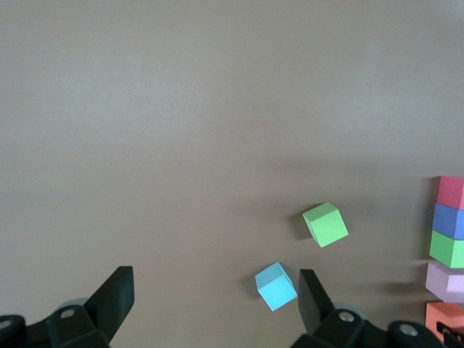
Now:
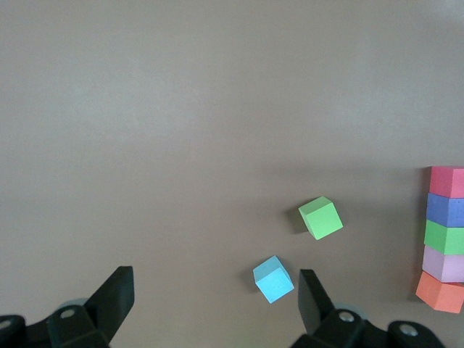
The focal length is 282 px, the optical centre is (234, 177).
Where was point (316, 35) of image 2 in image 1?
[324, 36]
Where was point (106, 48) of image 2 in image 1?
[107, 47]
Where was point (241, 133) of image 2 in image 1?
[244, 137]
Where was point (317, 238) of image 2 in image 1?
[321, 245]
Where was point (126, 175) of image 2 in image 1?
[126, 179]
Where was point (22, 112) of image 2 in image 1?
[19, 112]
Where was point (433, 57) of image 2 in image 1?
[444, 60]
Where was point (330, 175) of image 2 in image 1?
[336, 180]
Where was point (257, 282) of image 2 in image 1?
[260, 289]
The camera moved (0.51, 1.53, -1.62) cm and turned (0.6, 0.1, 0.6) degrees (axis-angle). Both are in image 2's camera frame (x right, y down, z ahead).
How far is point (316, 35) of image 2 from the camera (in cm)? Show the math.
In image 1: (324, 36)
Lens distortion: small
Without the rotation = (324, 36) rotated by (-0.6, -0.1, -0.6) degrees = (322, 39)
Parallax in x = 322 − 316 = 6 px, too small to triangulate
Estimated depth ≈ 56.1 cm
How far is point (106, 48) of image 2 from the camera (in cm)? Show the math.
In image 1: (107, 47)
Lens distortion: small
Without the rotation = (107, 47) rotated by (-0.6, -0.1, -0.6) degrees = (106, 52)
Parallax in y = 52 − 48 = 4 px, too small to triangulate
Estimated depth ≈ 55.2 cm
